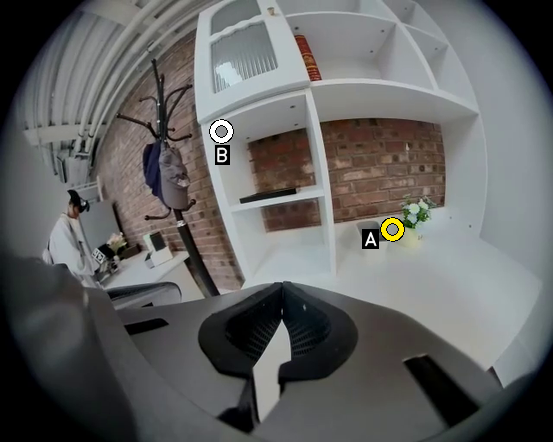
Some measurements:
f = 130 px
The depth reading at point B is 0.32 metres.
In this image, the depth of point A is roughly 0.46 metres.
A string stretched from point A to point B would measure 0.74 metres.
